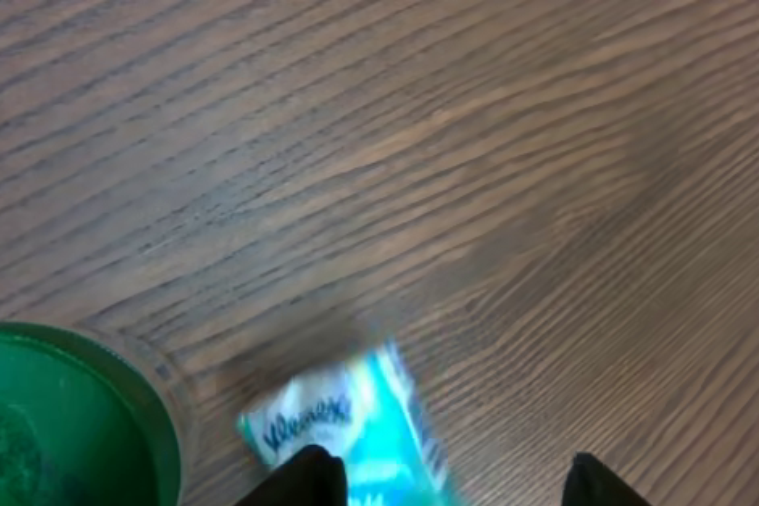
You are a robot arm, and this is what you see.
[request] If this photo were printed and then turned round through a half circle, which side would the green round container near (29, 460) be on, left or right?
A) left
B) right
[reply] B)
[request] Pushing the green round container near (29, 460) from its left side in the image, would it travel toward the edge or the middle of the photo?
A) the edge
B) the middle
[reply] B)
